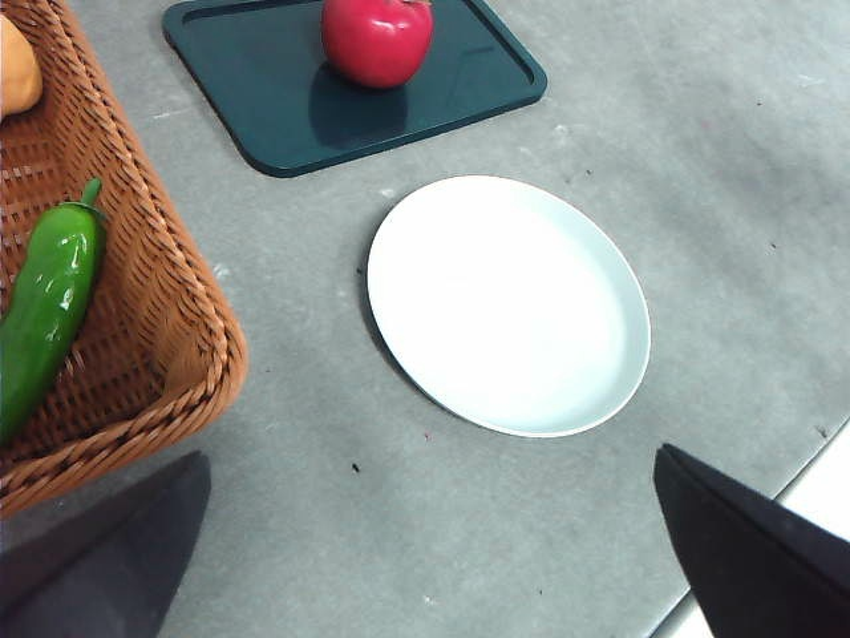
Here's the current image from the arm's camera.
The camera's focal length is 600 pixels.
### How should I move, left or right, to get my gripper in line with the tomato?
Left

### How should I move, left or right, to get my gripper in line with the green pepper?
Left

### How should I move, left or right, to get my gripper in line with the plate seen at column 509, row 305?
Right

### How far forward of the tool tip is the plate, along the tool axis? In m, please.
About 0.263 m

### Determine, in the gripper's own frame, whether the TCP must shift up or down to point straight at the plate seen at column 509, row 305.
Down

